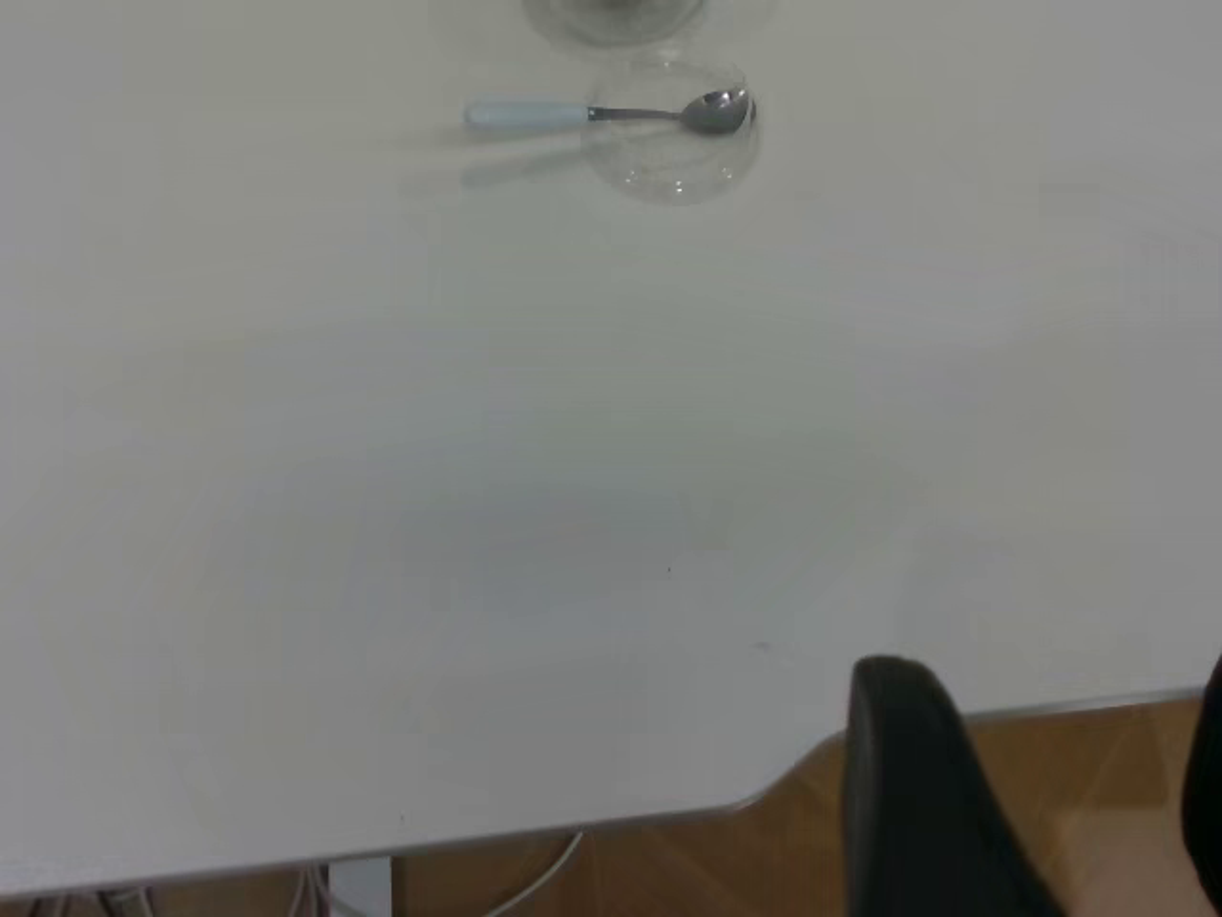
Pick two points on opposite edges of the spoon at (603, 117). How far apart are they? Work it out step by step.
Real span ≈ 14.0 cm
Opposite edges: (469, 125), (749, 110)
Apparent span = √((749 - 469)² + (125 - 110)²) = 280 px
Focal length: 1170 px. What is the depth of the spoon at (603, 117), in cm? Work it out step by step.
Distance = focal length · real span / apparent span = 1170 · 14.0 / 280 = 58.5 cm
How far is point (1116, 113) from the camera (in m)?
0.595
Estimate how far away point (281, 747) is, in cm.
45.8
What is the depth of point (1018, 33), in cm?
61.5
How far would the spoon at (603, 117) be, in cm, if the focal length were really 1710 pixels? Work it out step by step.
Distance = focal length · real span / apparent span = 1710 · 14.0 / 280 = 85.5 cm
